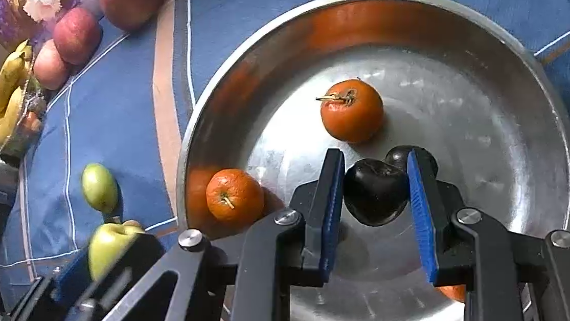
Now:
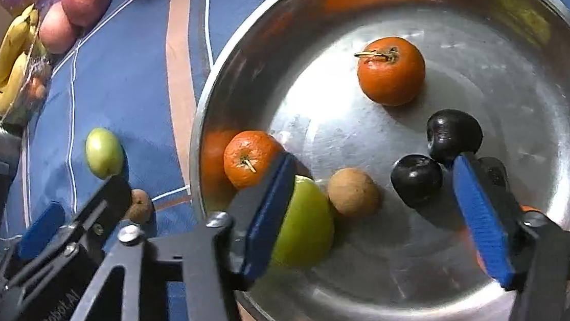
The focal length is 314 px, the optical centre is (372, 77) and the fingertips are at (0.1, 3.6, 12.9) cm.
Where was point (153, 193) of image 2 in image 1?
[146, 223]
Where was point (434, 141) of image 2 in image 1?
[390, 173]
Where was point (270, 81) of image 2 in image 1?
[246, 122]
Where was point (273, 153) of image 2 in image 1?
[249, 190]
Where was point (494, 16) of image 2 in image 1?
[450, 53]
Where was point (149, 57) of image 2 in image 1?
[137, 96]
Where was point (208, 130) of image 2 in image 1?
[192, 168]
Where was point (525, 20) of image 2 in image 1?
[479, 55]
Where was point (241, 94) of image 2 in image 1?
[220, 134]
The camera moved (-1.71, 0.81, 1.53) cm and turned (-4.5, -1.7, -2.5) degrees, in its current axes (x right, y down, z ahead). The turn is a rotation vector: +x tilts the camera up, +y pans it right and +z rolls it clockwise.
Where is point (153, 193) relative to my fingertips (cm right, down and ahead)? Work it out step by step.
In image 1: (146, 223)
Lens distortion: too large to triangulate
Estimated depth ≈ 18.5 cm
Right of the camera ≈ -16.7 cm
Down from the camera ≈ 8.8 cm
From the fingertips = (right, down, depth) − fingertips = (-16.7, 8.8, 18.5) − (0.1, 3.6, 12.9) = (-16.8, 5.2, 5.6) cm
If I closed now, would that point be between the fingertips? no
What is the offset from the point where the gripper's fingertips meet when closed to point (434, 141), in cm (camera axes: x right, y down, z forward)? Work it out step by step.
In image 1: (390, 173)
Lens distortion: small
Without the rotation = (390, 173) rotated by (4.5, 1.7, 2.5) degrees = (395, 148)
Parallax in x = 395 − 434 = -39 px
Pixels from centre = 395 − 372 = 23 px
Depth = (focal length × move right − pixels from centre × move ahead) ÷ parallax = (314 × (-1.71) − 23 × 1.53) ÷ (-39) = (-536.94 − 35.19) ÷ (-39) = -572.13 ÷ (-39) = 14.7 cm
Right of the camera = (x − centre x) × depth ÷ focal length = (434 − 372) × 14.7 ÷ 314 = 2.9 cm
Down from the camera = (y − centre y) × depth ÷ focal length = (141 − 77) × 14.7 ÷ 314 = 3.0 cm
From the fingertips = (right, down, depth) − fingertips = (2.9, 3.0, 14.7) − (0.1, 3.6, 12.9) = (2.8, -0.6, 1.8) cm
If I closed now, would that point be between the fingertips? no
